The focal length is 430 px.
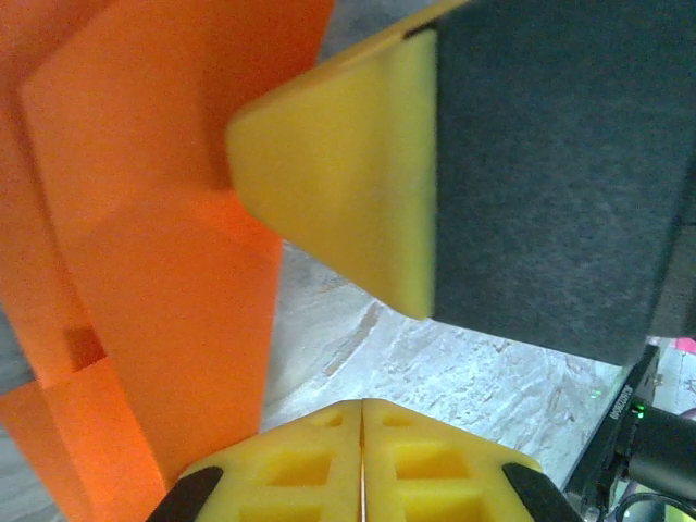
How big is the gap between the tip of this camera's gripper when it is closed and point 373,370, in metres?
0.029

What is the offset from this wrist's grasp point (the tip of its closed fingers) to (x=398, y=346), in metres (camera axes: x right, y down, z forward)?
(0.012, -0.010, 0.035)

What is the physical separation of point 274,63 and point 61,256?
5.1 cm

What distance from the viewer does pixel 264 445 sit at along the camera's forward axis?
0.230ft

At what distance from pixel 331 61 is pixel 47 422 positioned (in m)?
0.071

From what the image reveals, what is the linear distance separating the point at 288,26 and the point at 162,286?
55mm

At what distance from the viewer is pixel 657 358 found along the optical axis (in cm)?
40.3

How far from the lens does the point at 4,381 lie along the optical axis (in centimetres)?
6.2

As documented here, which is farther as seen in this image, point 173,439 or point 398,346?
point 398,346

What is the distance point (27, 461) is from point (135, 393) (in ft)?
0.056

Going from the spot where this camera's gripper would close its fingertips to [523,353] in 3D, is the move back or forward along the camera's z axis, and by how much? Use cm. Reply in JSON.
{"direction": "forward", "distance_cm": 10.3}

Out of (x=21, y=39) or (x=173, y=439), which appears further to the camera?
(x=173, y=439)

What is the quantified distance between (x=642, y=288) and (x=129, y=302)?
0.251ft

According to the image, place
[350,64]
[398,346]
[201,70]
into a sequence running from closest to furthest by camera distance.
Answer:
[350,64] → [201,70] → [398,346]

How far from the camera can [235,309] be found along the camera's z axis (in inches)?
3.36

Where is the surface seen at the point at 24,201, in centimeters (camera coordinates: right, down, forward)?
(-4.7, -0.9, 6.0)

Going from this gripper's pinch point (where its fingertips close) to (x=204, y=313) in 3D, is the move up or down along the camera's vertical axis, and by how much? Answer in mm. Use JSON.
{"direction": "up", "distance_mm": 25}

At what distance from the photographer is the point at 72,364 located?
0.221 feet

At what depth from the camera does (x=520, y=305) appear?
0.187 feet

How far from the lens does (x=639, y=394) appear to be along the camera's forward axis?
0.370 m

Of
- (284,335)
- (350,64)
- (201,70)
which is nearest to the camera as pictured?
(350,64)

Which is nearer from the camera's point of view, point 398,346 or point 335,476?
point 335,476

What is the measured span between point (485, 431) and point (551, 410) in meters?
0.079

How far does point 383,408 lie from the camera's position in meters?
0.083

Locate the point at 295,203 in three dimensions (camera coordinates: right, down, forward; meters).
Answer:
(-0.009, -0.009, 0.064)

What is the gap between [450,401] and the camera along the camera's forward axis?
0.511 ft

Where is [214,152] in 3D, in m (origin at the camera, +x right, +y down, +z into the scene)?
(-0.025, -0.020, 0.077)
